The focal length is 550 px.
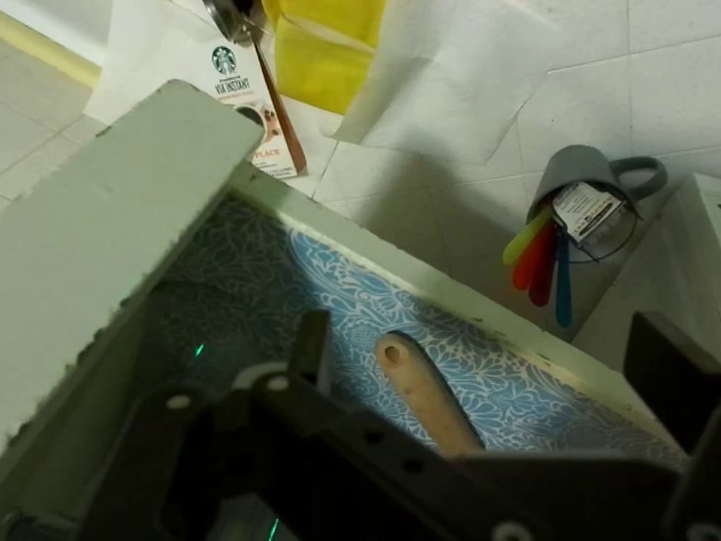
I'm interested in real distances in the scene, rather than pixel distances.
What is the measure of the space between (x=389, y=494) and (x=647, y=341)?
10.0cm

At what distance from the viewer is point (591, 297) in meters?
0.680

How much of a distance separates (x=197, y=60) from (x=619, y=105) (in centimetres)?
44.1

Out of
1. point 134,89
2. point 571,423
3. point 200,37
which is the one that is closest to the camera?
point 571,423

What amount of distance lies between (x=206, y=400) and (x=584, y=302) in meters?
0.656

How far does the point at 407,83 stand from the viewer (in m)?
0.562

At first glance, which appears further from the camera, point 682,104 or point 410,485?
point 682,104

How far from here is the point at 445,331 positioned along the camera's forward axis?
276 mm

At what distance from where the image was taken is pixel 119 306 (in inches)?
6.53

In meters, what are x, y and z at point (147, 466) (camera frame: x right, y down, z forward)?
(-0.035, 0.032, 0.091)

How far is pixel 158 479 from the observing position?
88mm

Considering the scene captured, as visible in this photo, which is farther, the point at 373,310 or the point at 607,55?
the point at 607,55

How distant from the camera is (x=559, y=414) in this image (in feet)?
0.972

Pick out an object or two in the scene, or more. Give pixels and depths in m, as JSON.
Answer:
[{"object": "blue patterned shelf", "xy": [369, 292], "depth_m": 0.270}, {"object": "wooden handle", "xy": [425, 394], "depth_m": 0.288}]

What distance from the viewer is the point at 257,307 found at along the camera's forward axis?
11.71 inches

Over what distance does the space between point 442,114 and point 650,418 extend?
388 mm

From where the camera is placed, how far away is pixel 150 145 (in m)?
0.210

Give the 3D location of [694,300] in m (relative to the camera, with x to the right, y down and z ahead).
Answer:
(0.282, 0.025, 0.459)
